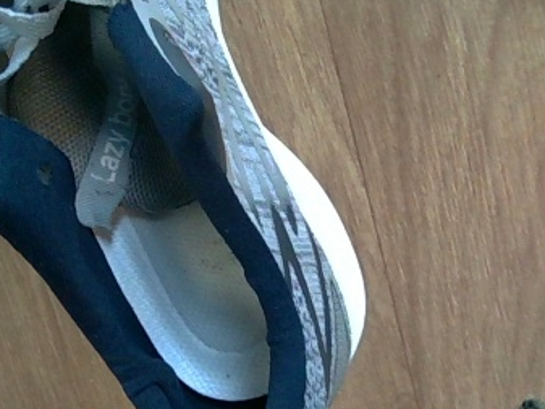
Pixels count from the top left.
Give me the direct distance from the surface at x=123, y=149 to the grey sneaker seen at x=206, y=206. 2.6 in.
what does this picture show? a close-up from above of a grey and navy shoe with a white sole on a wood-look surface.
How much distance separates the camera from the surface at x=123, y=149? 8.0 in.
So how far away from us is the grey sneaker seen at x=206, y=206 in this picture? 5.8 in.
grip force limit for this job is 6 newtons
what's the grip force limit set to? the grip force limit is 6 newtons.
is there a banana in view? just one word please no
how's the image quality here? a bit soft and grainy
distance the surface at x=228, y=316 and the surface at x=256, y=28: 4.2 in.
